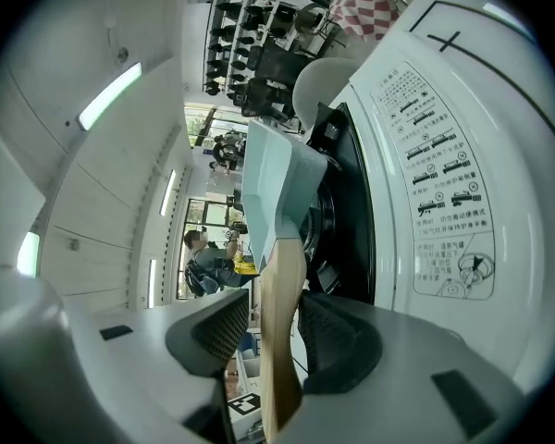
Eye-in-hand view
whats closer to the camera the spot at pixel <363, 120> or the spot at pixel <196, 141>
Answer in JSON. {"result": "spot at pixel <363, 120>"}
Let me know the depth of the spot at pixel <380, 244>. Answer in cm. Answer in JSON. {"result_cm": 8.1}
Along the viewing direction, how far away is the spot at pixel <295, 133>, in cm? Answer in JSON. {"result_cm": 217.7}
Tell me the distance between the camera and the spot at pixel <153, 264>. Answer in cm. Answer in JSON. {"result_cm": 226.5}
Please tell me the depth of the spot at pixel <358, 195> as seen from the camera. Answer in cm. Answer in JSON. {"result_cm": 10.0}
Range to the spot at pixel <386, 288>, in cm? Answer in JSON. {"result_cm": 7.3}
